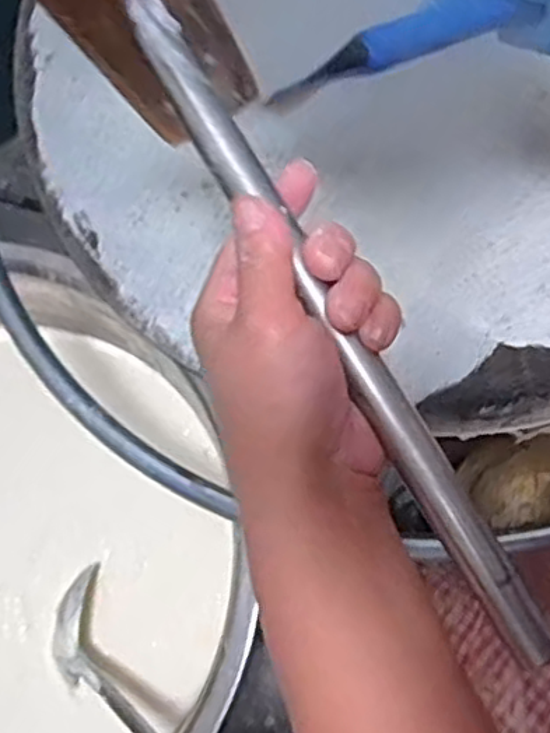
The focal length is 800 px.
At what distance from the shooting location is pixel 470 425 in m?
0.47

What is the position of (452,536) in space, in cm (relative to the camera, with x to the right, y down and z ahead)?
(6.5, 6.1, 27.8)

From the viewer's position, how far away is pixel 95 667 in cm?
72.7

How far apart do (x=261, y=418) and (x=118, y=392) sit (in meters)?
0.56

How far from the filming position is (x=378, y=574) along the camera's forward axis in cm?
28.3

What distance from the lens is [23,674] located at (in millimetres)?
771

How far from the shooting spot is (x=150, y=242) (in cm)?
54.6

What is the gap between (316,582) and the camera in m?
0.27

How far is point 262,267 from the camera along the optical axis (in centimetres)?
28.4

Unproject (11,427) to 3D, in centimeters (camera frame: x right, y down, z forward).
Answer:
(-24.2, 6.0, 83.5)

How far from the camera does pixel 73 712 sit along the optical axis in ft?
2.47

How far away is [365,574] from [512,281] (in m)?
0.27

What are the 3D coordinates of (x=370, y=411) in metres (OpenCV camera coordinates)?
(0.037, 0.017, 0.287)

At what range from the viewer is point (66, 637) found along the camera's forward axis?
0.73 metres
